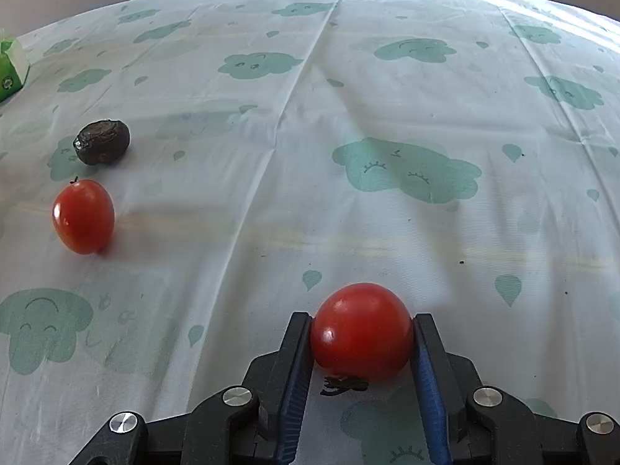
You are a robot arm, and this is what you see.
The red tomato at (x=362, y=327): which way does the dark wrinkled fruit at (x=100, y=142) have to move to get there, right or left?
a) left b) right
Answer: b) right
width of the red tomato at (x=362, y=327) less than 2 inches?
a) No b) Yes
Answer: b) Yes
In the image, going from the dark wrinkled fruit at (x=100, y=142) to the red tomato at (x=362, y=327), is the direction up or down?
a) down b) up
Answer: a) down
